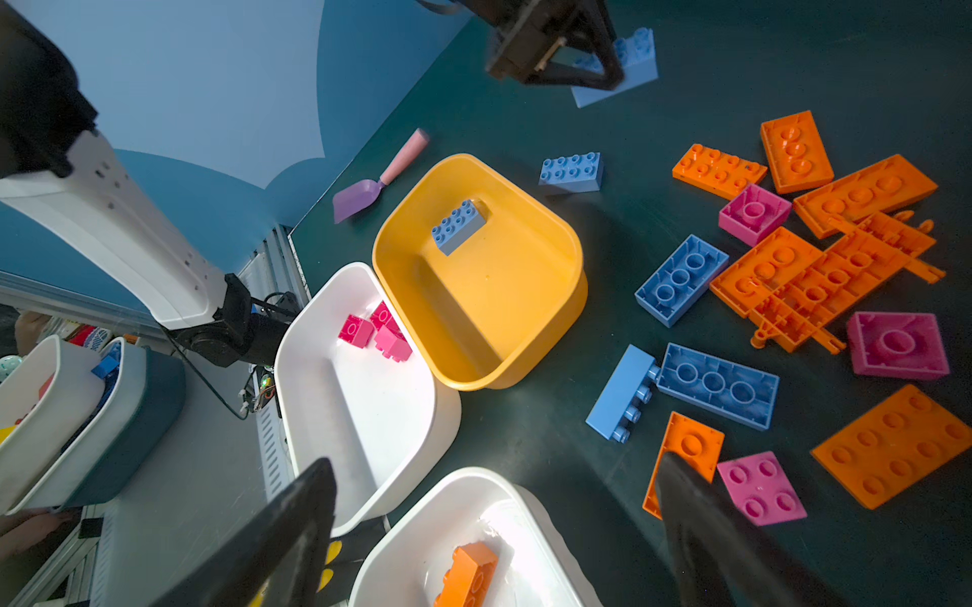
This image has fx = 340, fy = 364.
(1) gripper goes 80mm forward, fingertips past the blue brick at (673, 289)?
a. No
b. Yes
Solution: a
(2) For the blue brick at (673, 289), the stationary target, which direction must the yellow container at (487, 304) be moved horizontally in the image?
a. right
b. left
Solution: a
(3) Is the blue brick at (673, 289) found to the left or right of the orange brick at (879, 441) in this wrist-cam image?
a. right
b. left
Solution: b
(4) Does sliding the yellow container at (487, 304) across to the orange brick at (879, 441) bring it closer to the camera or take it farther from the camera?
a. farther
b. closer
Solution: b
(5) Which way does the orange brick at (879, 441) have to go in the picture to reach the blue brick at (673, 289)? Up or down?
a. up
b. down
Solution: a
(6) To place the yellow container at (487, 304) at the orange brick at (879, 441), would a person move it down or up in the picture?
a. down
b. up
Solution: a
